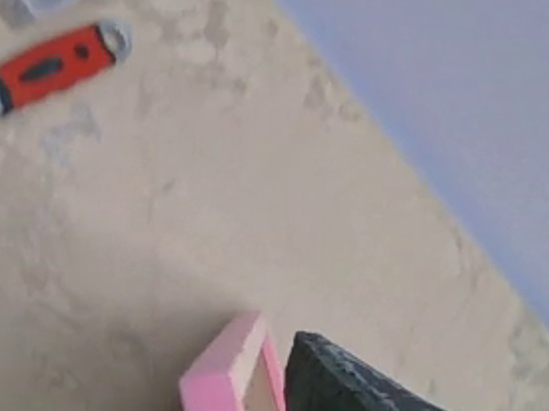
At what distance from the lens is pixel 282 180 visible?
0.73 m

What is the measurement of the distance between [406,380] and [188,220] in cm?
26.9

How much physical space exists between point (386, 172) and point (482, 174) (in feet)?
0.31

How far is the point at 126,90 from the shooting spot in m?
0.62

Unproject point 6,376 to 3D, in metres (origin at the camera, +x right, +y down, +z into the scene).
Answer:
(-0.160, 0.103, 0.496)

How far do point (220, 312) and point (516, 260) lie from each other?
412mm

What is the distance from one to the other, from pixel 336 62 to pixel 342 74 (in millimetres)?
13

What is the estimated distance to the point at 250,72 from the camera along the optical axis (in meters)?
0.73

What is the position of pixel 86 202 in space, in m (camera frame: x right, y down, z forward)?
(-0.128, -0.002, 0.571)

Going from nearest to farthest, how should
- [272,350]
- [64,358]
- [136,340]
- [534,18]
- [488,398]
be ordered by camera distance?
[64,358] < [136,340] < [272,350] < [534,18] < [488,398]

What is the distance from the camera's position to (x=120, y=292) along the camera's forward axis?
22.62 inches

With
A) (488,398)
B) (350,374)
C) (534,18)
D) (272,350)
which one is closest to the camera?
(350,374)

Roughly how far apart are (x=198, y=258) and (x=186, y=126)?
103 mm

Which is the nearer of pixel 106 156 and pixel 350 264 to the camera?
pixel 106 156

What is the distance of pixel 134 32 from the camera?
2.110ft

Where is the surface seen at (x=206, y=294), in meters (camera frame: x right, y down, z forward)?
(-0.052, 0.065, 0.633)

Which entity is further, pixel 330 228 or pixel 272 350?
pixel 330 228

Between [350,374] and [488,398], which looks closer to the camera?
[350,374]

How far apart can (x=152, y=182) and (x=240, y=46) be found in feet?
0.56

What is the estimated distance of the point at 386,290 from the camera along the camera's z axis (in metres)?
0.80

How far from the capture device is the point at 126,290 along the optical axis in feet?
1.90

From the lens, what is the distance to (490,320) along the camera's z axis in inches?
35.86

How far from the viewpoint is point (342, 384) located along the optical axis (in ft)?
0.40
